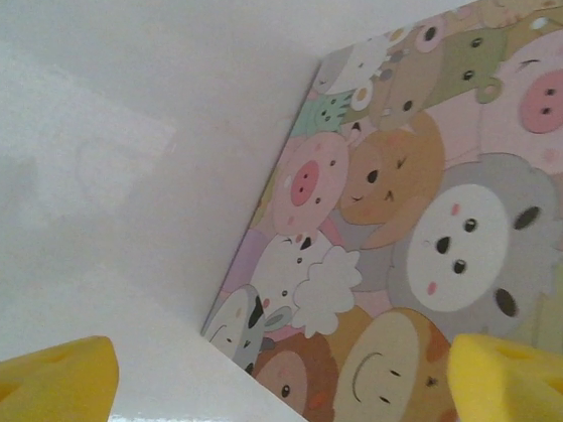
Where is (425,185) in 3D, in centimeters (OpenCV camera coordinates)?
(5.8, -1.0, 16.1)

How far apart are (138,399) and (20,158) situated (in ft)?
0.473

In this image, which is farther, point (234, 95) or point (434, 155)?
point (234, 95)

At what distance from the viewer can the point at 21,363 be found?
7.7cm

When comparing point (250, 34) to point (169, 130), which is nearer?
point (169, 130)

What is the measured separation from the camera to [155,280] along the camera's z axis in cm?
22.5

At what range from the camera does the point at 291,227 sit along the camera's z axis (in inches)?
8.69

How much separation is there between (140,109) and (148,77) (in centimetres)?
1.9

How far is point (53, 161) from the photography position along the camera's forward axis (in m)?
0.191

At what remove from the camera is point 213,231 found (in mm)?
244

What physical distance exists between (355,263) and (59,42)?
6.92 inches

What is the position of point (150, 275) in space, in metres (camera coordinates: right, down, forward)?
(-0.074, 0.036, 0.223)

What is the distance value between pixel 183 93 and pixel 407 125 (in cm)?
12.6

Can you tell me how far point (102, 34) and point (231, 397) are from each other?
22.9 cm

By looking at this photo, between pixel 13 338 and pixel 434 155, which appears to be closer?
pixel 434 155

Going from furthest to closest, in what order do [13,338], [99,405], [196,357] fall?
[196,357]
[13,338]
[99,405]

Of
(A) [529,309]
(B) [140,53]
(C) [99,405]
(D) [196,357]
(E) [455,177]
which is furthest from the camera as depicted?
(D) [196,357]

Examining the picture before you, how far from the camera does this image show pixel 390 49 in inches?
8.60

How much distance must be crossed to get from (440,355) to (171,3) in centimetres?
21.9

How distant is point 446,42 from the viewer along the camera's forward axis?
0.186 metres

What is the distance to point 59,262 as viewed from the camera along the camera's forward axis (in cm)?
19.6

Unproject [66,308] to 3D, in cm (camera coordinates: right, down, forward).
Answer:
(-10.9, 5.0, 19.9)

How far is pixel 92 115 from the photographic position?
0.200 metres
